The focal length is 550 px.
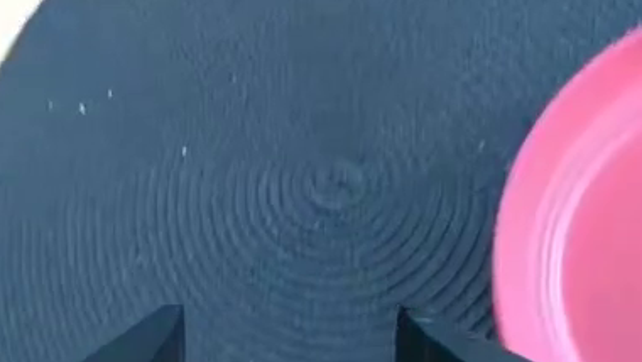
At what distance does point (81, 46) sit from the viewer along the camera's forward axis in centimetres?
27.0

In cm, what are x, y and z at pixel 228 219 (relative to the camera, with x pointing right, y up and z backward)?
(-3.8, -1.6, -22.4)

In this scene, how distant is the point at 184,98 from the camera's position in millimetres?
248

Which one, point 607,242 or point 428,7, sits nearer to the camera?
point 607,242

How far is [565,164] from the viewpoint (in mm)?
189

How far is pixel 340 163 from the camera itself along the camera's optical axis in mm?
224

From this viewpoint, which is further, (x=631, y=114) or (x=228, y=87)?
(x=228, y=87)

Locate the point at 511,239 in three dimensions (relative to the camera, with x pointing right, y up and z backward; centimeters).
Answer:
(5.9, -1.9, -18.1)

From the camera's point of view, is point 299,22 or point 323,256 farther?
point 299,22

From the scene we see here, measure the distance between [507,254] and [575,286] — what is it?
26mm

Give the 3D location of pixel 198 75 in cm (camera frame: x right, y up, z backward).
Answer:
(-5.7, 4.8, -25.1)

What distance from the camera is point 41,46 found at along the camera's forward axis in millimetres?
276

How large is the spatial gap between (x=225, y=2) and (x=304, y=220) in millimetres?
115

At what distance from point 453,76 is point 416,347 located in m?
0.154

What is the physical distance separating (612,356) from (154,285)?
165mm

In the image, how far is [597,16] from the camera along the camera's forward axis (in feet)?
0.741

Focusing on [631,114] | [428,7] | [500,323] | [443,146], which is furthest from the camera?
[428,7]

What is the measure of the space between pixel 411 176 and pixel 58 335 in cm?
16.2

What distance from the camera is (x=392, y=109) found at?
0.749 feet

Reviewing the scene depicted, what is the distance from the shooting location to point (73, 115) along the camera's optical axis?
25.7 centimetres

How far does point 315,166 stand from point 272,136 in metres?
0.024

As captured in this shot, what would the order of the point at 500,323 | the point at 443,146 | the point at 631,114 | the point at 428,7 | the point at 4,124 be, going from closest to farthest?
the point at 500,323 < the point at 631,114 < the point at 443,146 < the point at 428,7 < the point at 4,124

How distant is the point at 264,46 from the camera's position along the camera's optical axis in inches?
9.83
